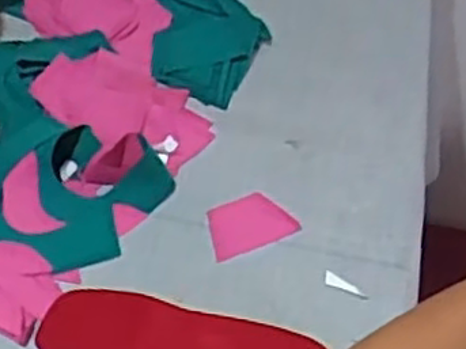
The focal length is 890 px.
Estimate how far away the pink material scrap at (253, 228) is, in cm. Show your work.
Opposite edges: (213, 252), (297, 220)
Physical size ≈ 8.1 cm
Size in pixels = √((297 − 213)² + (252 − 220)²) = 90 px
Depth = focal length × physical size ÷ size in pixels = 890 × 8.1 ÷ 90 = 80.1 cm
